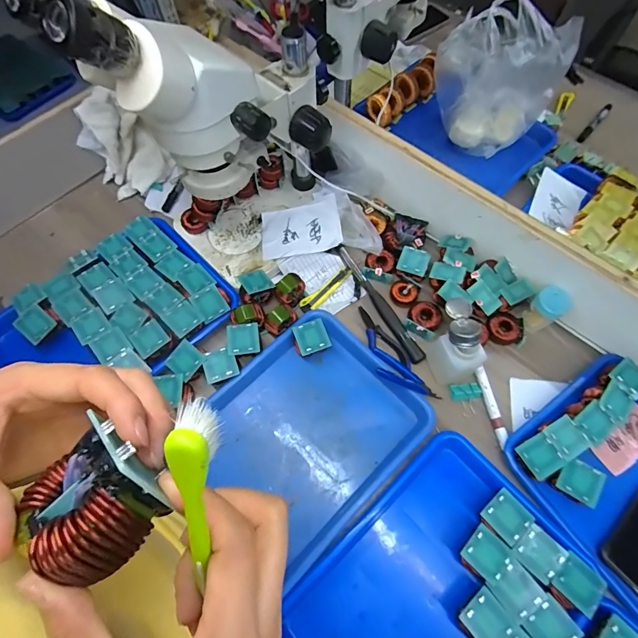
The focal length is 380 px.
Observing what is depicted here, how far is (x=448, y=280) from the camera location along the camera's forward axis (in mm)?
578

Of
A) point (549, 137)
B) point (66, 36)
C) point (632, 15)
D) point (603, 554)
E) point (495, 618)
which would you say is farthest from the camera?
point (632, 15)

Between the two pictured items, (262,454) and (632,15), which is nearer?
(262,454)

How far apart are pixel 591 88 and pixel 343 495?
3.370ft

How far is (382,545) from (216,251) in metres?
0.500

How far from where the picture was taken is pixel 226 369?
54.1 cm

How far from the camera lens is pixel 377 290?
0.645m

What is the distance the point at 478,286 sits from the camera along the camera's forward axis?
57.0 centimetres

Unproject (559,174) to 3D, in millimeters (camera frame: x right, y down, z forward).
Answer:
(459, -275, 712)

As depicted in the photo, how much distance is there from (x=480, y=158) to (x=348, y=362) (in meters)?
0.469

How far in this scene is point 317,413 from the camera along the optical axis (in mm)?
558

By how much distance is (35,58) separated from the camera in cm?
128.9

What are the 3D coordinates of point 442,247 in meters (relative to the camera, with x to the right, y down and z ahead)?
(0.204, -0.117, 0.617)

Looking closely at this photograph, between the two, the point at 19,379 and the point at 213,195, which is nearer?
the point at 19,379

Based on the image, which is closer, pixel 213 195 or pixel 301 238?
pixel 213 195

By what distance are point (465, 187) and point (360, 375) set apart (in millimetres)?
319

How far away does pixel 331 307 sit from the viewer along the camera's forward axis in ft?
2.027

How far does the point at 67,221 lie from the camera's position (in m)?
0.721

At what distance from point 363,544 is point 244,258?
455 millimetres

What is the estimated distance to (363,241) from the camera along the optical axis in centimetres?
61.8

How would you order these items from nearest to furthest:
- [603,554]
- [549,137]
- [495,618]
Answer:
[495,618] → [603,554] → [549,137]

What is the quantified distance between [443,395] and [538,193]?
42.8cm

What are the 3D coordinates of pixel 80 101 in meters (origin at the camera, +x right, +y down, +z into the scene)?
(-0.391, -0.356, 0.643)
